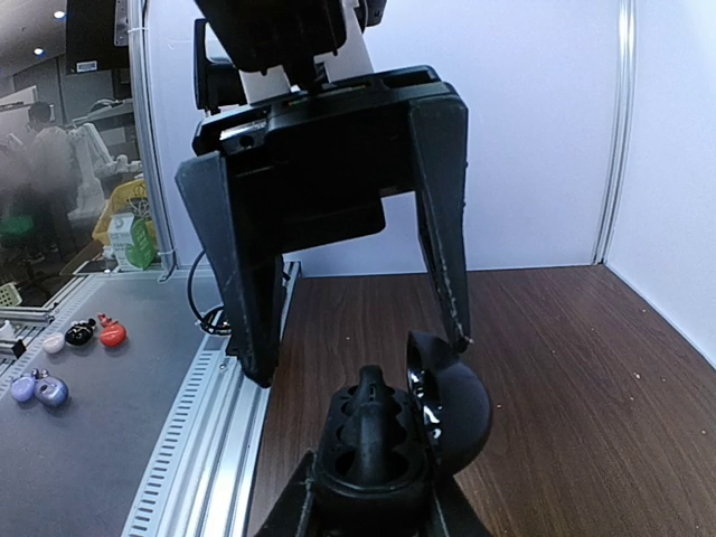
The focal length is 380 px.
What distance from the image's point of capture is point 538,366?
0.492 m

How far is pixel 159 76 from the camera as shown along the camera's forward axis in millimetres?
607

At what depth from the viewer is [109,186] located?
1.119m

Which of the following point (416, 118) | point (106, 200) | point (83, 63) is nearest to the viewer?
point (416, 118)

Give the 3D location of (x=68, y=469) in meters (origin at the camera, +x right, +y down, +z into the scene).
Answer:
(-0.354, 0.244, 0.313)

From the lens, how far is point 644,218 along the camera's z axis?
2.147 ft

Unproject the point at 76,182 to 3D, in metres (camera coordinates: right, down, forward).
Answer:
(-1.032, -0.300, 1.072)

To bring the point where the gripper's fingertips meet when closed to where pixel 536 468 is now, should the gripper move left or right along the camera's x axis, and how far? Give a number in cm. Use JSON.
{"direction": "right", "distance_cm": 18.7}

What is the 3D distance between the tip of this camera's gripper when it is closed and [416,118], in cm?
10.6

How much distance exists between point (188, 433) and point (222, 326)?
0.227 m

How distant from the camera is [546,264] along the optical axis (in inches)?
32.81

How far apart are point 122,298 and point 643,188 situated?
1.123 metres

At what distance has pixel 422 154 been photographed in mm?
113

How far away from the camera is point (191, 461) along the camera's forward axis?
0.356 metres

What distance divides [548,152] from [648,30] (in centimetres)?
37.3

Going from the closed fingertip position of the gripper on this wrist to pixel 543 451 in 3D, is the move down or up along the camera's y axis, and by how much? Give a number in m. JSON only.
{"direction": "down", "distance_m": 0.155}

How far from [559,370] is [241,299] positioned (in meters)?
0.507

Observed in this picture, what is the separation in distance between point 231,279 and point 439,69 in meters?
0.673

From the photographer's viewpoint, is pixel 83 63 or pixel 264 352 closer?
pixel 264 352

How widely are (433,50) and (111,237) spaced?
80.3 cm

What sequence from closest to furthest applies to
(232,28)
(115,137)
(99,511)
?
(232,28), (99,511), (115,137)

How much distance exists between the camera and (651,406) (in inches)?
15.34

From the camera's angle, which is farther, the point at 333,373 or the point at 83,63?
the point at 83,63

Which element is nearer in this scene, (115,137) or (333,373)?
(333,373)

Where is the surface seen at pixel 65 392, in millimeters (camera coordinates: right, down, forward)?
(-427, 180, 406)

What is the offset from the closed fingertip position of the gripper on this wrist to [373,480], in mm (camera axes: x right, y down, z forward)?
(0, -16, -32)

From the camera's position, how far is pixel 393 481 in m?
0.061
